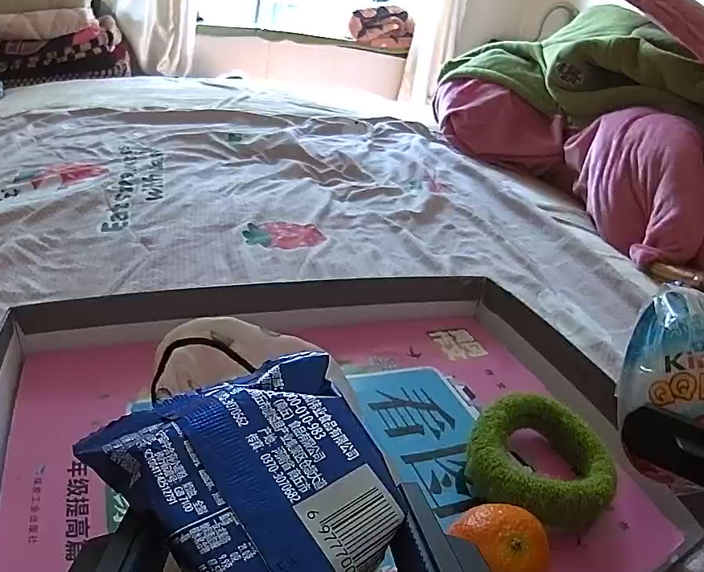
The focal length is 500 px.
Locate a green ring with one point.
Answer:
(539, 449)

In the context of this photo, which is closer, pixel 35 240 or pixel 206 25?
pixel 35 240

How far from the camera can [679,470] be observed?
129 mm

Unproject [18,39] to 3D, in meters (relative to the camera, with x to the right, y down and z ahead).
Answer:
(-1.089, -0.921, 1.285)

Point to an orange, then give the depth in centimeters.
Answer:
(507,541), 13.8 centimeters

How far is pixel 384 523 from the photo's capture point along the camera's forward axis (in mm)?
97

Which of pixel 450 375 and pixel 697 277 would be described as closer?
pixel 450 375

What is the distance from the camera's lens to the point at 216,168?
1.808 feet

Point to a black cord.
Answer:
[213, 344]

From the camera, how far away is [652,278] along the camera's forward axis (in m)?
0.577

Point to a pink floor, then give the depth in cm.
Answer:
(52, 497), 15.3 cm

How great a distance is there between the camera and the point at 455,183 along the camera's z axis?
662mm

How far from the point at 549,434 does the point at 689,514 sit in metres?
0.086

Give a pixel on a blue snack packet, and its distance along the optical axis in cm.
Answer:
[261,505], 9.0 cm

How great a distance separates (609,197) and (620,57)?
0.288m

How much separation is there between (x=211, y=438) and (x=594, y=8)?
1161 millimetres

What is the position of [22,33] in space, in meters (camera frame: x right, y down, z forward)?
(-1.069, -0.935, 1.278)

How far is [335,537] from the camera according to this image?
3.57 inches

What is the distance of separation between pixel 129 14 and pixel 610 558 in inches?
103.98

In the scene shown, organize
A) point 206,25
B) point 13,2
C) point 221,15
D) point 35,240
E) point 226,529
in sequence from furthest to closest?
point 221,15, point 206,25, point 13,2, point 35,240, point 226,529

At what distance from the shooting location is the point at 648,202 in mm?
613

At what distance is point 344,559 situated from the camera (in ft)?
0.288
